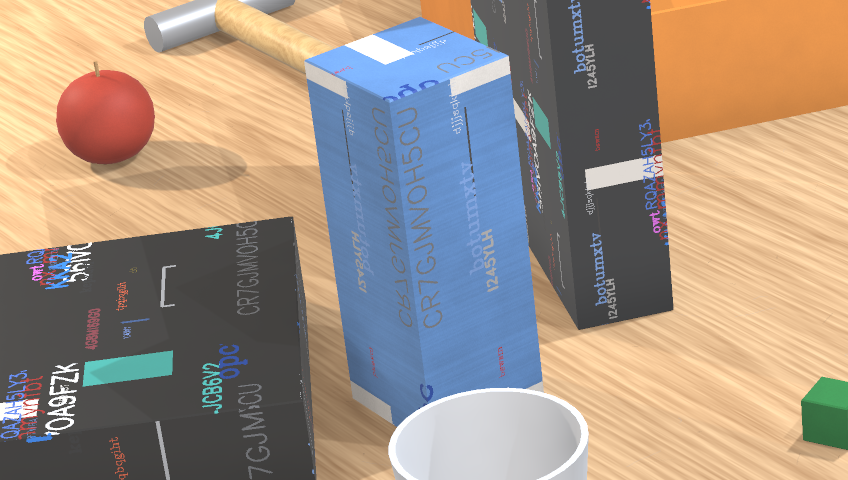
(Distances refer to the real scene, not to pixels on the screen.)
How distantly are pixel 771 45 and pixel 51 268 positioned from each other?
0.470 meters

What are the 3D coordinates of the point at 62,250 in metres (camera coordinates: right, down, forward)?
(-0.200, 0.006, 1.421)

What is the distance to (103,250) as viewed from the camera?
1415 mm

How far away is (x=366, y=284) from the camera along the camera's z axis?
129.1 cm

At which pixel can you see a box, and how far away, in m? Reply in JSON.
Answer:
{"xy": [425, 216], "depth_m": 1.241}

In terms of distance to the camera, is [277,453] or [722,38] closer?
[277,453]

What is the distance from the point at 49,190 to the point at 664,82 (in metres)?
0.393

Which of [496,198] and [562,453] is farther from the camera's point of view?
[496,198]

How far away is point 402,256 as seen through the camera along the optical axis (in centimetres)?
124.8

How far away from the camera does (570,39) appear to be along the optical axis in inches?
51.65

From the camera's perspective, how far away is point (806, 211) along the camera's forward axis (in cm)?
148.2

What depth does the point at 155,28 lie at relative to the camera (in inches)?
70.61

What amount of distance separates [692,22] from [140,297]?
1.318 feet

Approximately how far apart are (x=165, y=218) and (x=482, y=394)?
491 millimetres

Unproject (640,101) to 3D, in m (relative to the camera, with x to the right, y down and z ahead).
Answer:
(0.113, -0.072, 1.336)

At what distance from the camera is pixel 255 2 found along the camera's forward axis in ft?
5.986

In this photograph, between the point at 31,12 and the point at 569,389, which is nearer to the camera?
the point at 569,389

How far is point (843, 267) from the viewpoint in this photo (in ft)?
4.652
